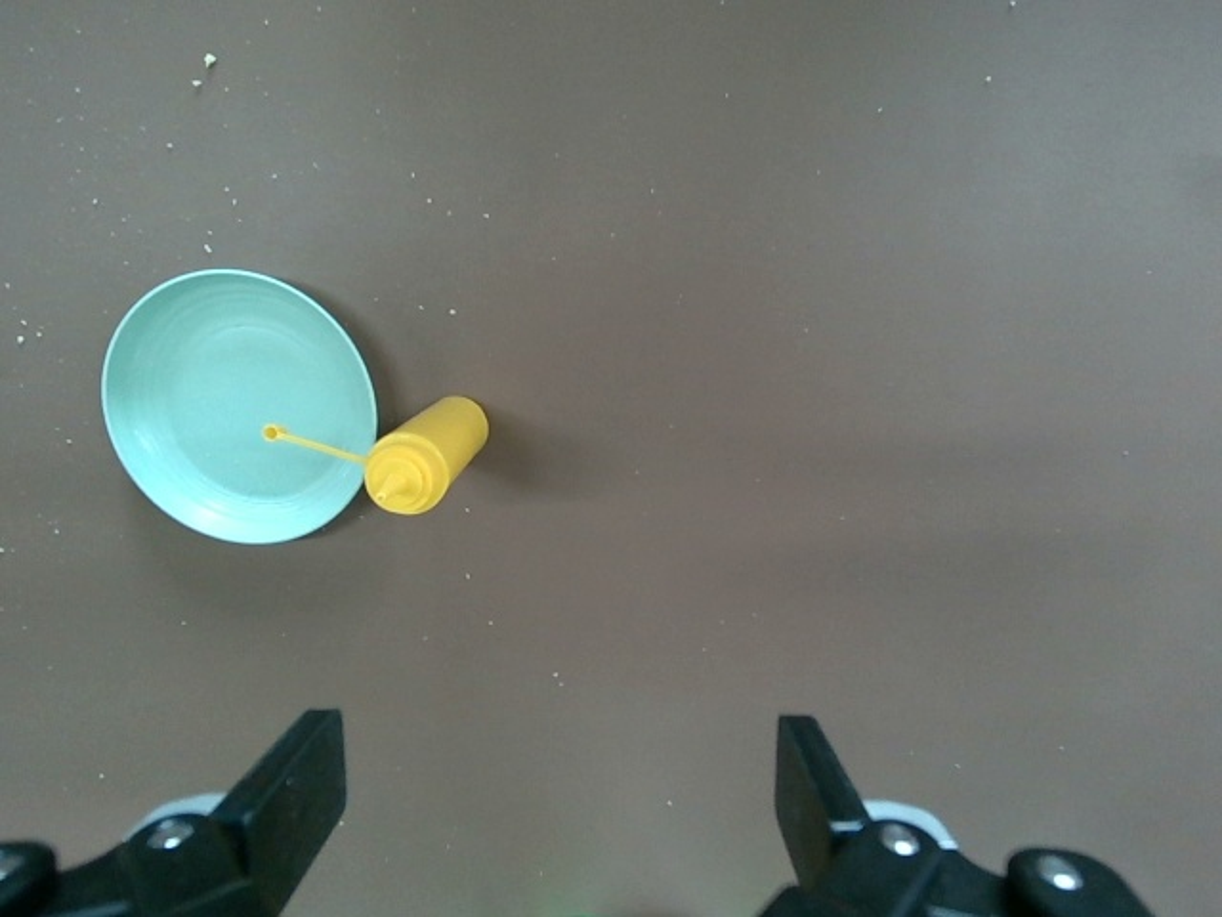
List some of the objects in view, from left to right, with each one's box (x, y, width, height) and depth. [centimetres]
- turquoise plate: [101, 269, 275, 275], 53.6 cm
- yellow squeeze bottle: [365, 395, 124, 119], 40.4 cm

